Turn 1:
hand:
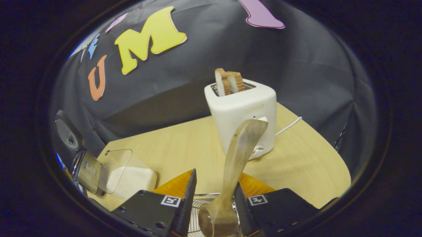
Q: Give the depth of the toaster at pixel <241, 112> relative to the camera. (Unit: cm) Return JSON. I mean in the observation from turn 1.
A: {"result_cm": 17}
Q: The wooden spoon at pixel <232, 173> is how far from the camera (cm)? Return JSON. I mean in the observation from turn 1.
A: {"result_cm": 9}
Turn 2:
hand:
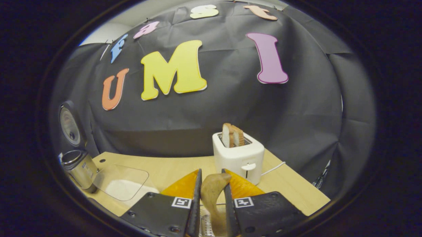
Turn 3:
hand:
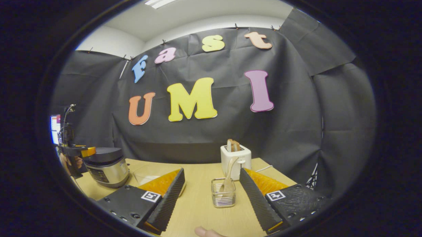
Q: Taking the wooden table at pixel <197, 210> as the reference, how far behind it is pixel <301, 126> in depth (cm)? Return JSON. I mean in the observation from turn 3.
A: {"result_cm": 31}
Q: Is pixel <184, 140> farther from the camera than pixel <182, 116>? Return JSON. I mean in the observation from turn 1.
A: {"result": false}
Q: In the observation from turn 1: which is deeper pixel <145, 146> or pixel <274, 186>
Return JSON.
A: {"result": "pixel <145, 146>"}
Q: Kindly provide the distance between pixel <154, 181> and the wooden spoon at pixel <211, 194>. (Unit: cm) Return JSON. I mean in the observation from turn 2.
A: {"result_cm": 36}
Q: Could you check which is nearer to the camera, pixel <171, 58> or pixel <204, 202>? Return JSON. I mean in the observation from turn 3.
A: {"result": "pixel <204, 202>"}
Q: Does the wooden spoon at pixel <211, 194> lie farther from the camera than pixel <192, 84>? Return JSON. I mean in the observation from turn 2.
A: {"result": false}
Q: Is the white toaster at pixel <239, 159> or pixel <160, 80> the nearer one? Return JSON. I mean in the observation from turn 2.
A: {"result": "white toaster at pixel <239, 159>"}
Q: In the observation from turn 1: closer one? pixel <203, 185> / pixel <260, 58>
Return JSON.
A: {"result": "pixel <203, 185>"}
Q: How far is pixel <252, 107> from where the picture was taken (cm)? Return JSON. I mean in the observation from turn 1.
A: {"result_cm": 16}
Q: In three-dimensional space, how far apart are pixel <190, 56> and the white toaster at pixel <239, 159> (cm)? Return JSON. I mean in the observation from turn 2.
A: {"result_cm": 50}
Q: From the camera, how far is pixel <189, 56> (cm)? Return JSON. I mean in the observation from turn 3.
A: {"result_cm": 82}
